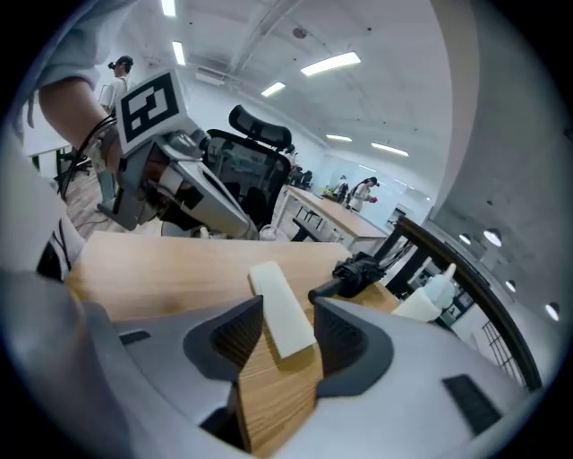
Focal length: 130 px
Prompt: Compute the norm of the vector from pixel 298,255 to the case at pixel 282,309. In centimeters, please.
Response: approx 19.9 cm

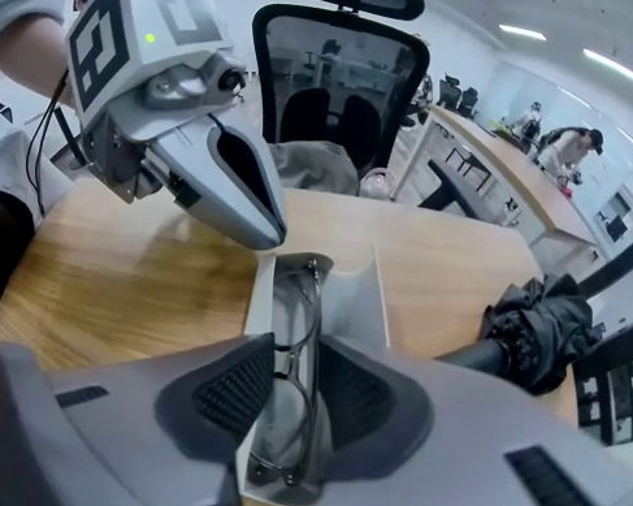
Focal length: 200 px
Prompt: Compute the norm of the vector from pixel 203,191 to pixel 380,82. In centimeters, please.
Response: approx 65.6 cm

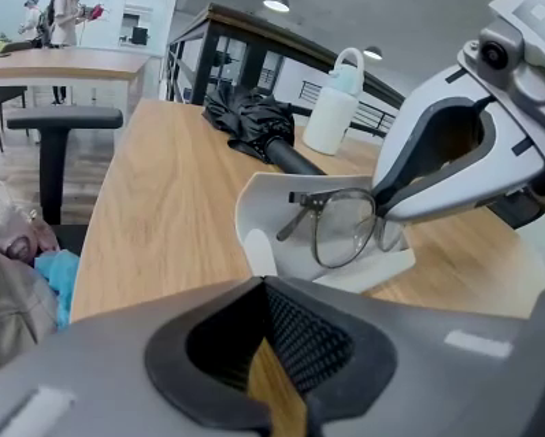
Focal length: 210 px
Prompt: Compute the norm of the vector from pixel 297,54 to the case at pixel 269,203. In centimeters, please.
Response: approx 64.8 cm

